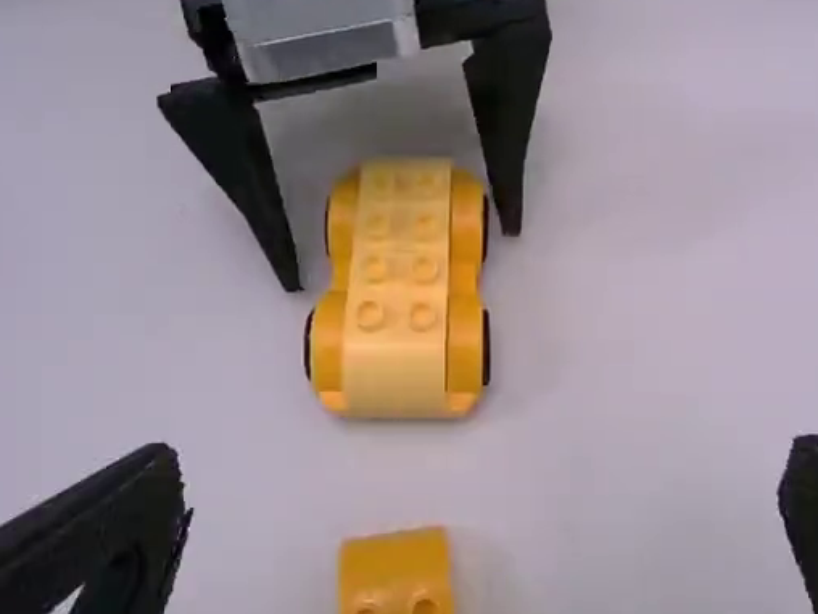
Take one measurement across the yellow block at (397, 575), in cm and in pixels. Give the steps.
Physical size ≈ 3.2 cm
Edges: (338, 575), (451, 575)
Apparent size = 451 - 338 = 113 px
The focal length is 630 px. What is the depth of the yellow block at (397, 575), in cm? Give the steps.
Distance from the camera = focal length · physical size / apparent size = 630 · 3.2 / 113 = 17.8 cm
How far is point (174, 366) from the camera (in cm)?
22.6
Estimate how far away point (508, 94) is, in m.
0.217
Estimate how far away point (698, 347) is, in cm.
23.9
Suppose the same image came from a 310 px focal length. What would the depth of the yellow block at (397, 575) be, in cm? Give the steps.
Distance from the camera = focal length · physical size / apparent size = 310 · 3.2 / 113 = 8.8 cm
